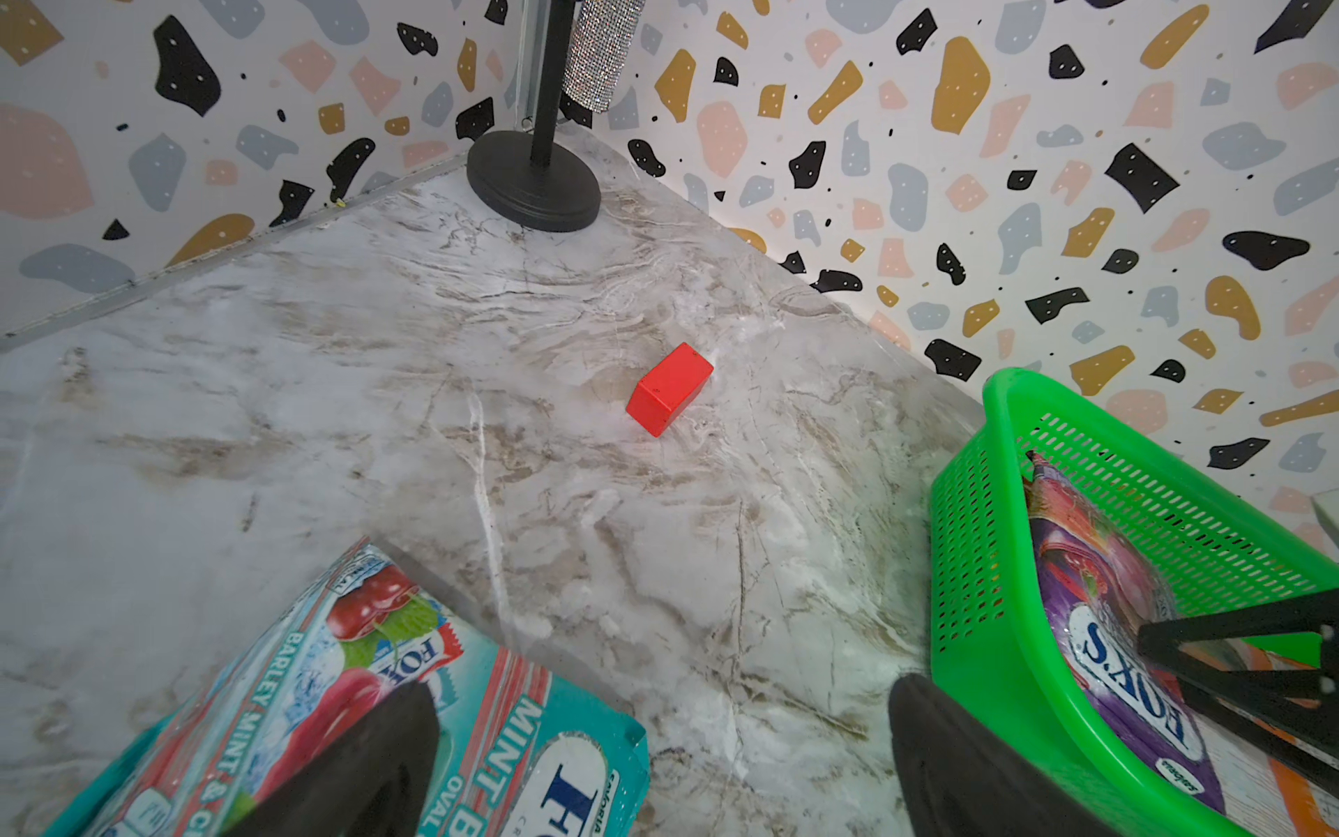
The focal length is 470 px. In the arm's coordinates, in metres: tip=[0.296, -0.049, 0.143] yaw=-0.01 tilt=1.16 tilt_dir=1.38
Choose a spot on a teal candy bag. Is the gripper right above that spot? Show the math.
Teal candy bag: at (508, 731)
Where the gripper would land: (551, 755)
Gap right in the picture ≈ -0.017 m
Gap up in the picture ≈ 0.007 m
Picture right, in the arm's axes = (cos(yaw), sin(yaw)) = (cos(-0.01), sin(-0.01)) = (1.000, -0.010)
Picture up, in the arm's axes = (-sin(yaw), cos(yaw)) = (0.010, 1.000)
Move = gap right · picture right + gap up · picture up = -0.017 · (1.000, -0.010) + 0.007 · (0.010, 1.000) = (-0.017, 0.007) m
Target = tip + move = (0.296, -0.049) + (-0.017, 0.007) = (0.279, -0.042) m
Length of the move = √((-0.017)² + 0.007²) = 0.018 m
Lined up (within 0.02 m)? 0.018 < 0.02, so yes
